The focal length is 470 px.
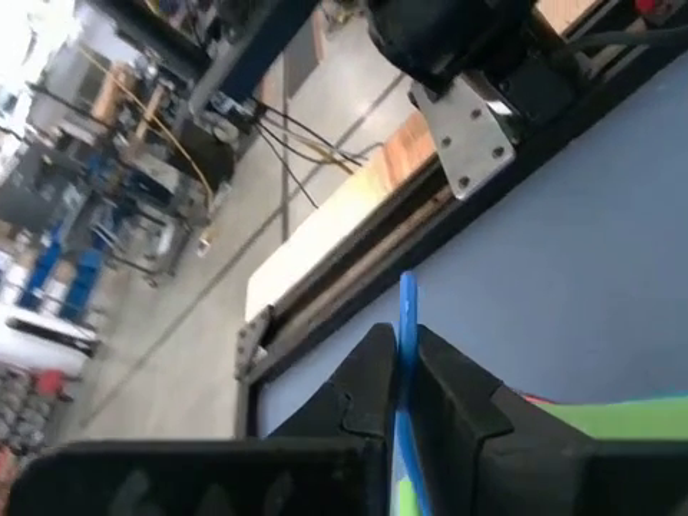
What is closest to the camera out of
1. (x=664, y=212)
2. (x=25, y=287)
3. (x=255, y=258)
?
(x=664, y=212)

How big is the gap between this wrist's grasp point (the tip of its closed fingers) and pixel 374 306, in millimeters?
275

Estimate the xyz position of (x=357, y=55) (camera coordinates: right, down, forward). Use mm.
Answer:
(98, -1422, 3259)

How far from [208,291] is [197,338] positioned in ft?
1.245

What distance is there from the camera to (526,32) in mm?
257

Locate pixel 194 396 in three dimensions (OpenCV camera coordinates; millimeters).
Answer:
(-900, 834, 2807)

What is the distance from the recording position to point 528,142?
29.9 cm

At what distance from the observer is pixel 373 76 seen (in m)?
2.879

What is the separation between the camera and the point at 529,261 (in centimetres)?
28.0

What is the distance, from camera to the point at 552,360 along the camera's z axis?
9.47 inches

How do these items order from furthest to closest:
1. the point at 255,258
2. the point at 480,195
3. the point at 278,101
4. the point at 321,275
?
1. the point at 278,101
2. the point at 255,258
3. the point at 321,275
4. the point at 480,195

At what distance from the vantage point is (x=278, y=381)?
447 millimetres

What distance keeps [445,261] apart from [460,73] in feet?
0.424

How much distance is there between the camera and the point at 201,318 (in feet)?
10.845

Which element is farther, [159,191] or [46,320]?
[46,320]

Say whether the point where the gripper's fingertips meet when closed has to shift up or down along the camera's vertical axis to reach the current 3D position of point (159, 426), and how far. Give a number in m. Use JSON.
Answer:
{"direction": "down", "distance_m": 1.076}

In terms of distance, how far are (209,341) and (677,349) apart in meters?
3.020

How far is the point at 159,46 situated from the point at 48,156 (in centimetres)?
389.9

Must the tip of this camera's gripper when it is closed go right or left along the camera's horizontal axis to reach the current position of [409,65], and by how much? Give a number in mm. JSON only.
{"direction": "right", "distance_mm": 23}

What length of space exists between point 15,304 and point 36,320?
26.8cm

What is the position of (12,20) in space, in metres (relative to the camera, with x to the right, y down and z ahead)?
(-2.866, -2.050, 4.081)

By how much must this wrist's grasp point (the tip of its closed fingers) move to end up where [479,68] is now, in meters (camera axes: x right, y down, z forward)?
(0.067, -0.133, 0.164)

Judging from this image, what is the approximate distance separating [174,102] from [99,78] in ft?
2.230

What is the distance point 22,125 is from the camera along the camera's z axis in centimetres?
425.8

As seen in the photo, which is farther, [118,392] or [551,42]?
[118,392]

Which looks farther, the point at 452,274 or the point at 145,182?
the point at 145,182

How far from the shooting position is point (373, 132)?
255.3cm
